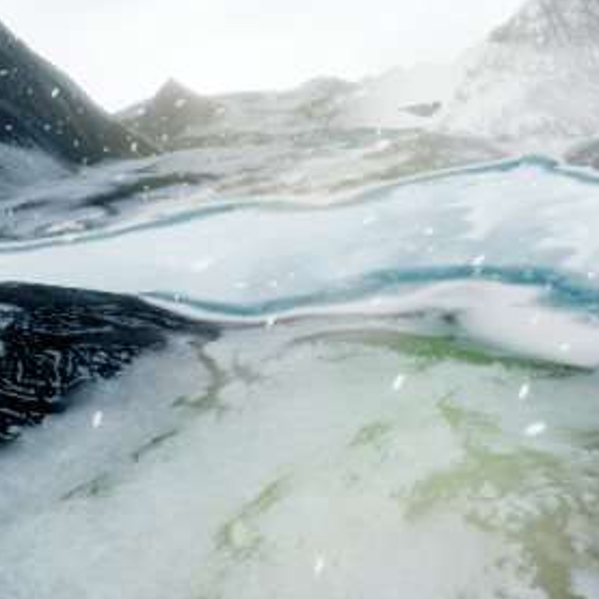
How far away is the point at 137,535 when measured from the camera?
4329 mm

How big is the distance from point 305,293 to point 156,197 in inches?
412

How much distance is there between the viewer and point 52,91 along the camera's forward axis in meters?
31.0

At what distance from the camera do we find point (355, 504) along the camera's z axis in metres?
3.98

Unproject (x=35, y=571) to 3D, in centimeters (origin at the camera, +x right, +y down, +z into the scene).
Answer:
(-152, 156, 419)

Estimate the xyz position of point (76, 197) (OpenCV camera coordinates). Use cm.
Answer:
(-620, -290, 1950)

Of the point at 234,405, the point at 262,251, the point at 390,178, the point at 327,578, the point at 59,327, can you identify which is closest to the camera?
the point at 327,578

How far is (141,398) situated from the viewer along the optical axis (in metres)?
6.45

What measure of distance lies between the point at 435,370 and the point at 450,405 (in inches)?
24.0

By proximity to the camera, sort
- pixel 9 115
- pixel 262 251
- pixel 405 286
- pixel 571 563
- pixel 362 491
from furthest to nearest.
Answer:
1. pixel 9 115
2. pixel 262 251
3. pixel 405 286
4. pixel 362 491
5. pixel 571 563

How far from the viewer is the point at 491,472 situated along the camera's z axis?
3.97 meters

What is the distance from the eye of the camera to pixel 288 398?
5.60 m

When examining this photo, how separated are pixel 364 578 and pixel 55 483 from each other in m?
2.81

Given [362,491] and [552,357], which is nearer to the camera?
[362,491]

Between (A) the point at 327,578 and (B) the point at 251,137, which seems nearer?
(A) the point at 327,578

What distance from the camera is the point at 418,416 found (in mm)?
4896

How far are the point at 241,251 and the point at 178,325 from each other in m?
5.56

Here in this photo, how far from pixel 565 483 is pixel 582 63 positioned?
2104 centimetres

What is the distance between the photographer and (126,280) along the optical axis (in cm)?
1263

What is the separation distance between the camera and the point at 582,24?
71.5ft

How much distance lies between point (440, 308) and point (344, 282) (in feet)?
8.45

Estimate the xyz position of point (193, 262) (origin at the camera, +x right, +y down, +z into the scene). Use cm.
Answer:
(-198, -73, 1315)

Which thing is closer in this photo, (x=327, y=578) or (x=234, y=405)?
(x=327, y=578)
